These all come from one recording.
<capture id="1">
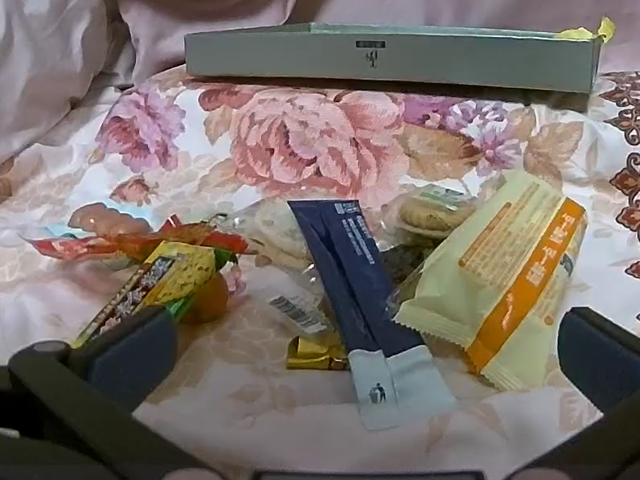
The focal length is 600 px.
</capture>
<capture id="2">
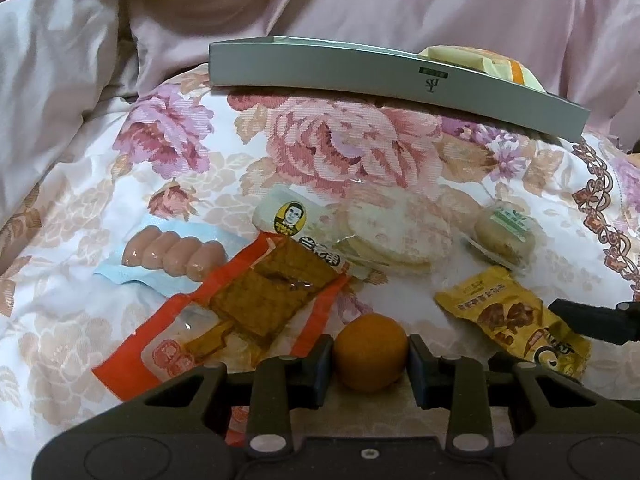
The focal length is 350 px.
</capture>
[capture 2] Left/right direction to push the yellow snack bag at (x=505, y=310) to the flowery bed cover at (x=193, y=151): left.
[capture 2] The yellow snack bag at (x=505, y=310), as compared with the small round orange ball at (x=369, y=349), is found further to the right in the image.
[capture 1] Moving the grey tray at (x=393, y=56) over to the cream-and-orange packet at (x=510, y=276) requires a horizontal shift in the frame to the right.
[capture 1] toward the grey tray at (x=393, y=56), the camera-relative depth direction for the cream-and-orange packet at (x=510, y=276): farther
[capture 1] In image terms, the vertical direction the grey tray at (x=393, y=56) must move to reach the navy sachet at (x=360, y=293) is down.
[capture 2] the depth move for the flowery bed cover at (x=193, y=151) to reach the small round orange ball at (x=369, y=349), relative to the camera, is closer
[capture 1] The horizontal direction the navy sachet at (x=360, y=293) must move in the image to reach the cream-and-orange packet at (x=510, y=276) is right.
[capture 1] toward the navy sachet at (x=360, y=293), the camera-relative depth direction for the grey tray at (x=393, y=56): closer
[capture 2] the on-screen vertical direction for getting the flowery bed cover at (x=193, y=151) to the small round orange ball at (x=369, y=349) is down
